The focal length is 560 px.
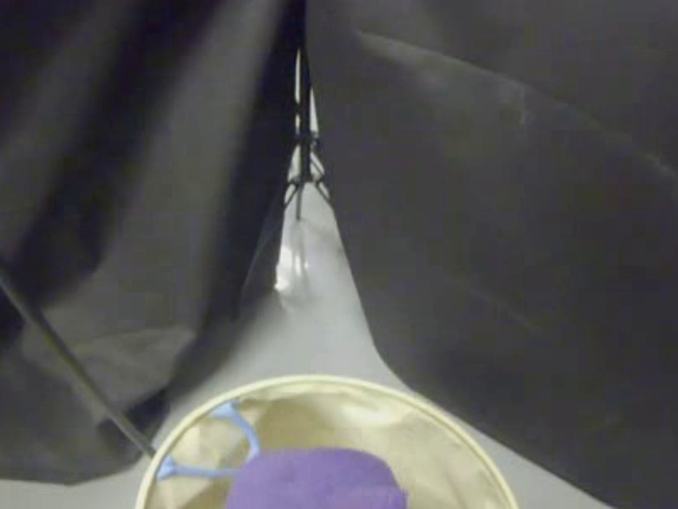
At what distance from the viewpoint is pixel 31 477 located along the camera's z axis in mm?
746

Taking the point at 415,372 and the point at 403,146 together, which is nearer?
the point at 403,146

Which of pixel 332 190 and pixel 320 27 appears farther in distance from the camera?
pixel 332 190

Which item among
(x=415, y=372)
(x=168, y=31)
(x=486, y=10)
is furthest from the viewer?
(x=415, y=372)

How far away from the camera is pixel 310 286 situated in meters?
0.966

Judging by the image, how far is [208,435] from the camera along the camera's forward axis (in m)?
0.456

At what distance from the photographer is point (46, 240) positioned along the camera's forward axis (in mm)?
643

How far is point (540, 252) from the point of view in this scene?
1.995 feet

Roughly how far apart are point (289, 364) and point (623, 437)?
547 mm

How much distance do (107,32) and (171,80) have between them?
0.118 meters

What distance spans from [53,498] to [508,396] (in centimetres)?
78.4

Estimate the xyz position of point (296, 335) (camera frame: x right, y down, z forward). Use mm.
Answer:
(-74, 157, 911)

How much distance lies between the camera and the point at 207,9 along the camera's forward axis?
1.944 ft

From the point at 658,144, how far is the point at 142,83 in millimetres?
588

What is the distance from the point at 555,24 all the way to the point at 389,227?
15.55 inches

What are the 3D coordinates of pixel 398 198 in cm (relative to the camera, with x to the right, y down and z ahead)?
(7.9, -8.7, 72.3)

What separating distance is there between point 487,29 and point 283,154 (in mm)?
379

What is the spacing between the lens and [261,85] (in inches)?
26.60

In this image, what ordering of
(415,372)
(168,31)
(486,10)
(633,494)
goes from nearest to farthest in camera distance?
1. (486,10)
2. (168,31)
3. (633,494)
4. (415,372)

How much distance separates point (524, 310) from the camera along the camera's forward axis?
2.181 feet

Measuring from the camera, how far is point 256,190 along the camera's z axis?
786 millimetres

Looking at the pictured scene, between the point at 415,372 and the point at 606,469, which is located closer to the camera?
the point at 606,469

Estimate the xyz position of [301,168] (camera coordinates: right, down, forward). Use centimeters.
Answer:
(-5.9, -15.4, 83.0)
